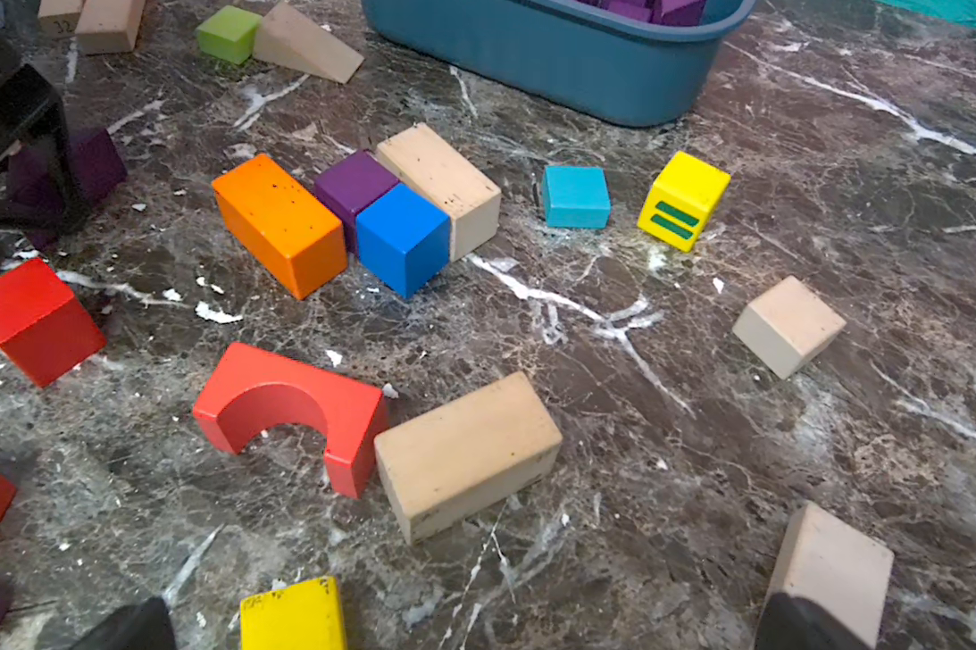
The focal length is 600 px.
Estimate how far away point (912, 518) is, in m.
0.23
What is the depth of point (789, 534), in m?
0.21
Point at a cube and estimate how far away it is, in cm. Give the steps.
Pixel: (400, 228)
Edge pixels: (367, 208), (440, 269)
Size in the image = sqrt((440 - 367)**2 + (269 - 208)**2) = 95 px
Physical size ~ 4.2 cm
Distance from the camera = focal length * physical size / size in the image = 600 * 4.2 / 95 = 26.5 cm
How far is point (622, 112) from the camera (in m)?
0.34
